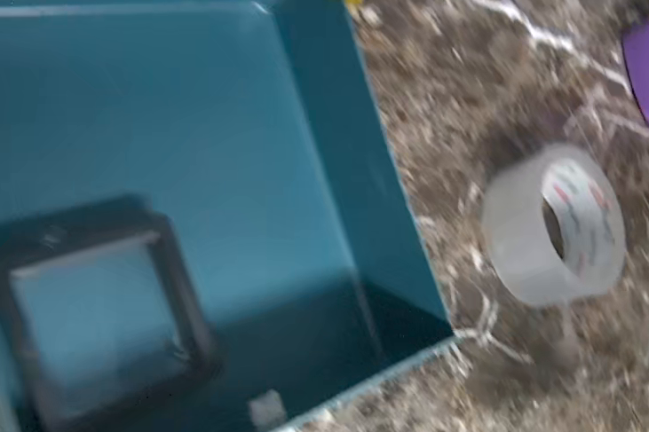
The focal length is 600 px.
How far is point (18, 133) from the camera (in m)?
0.25
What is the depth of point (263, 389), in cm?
29.3
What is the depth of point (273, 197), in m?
0.32
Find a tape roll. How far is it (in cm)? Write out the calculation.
Pixel: (553, 263)
Endpoints: (536, 156), (570, 300)
Size in pixels = sqrt((570 - 536)**2 + (300 - 156)**2) = 148 px
Actual size ~ 9.2 cm
Depth = focal length * actual size / size in pixels = 600 * 9.2 / 148 = 37.3 cm
